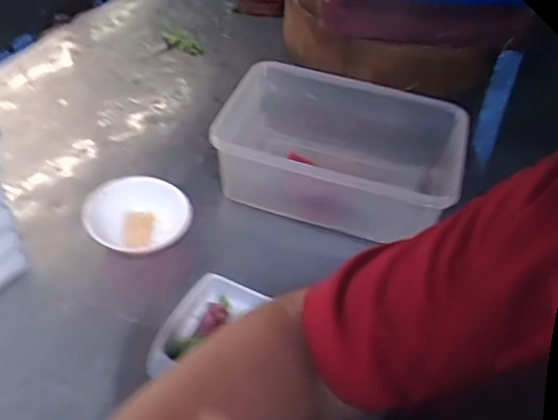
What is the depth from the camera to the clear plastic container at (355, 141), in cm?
80.4
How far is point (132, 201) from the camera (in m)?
0.705
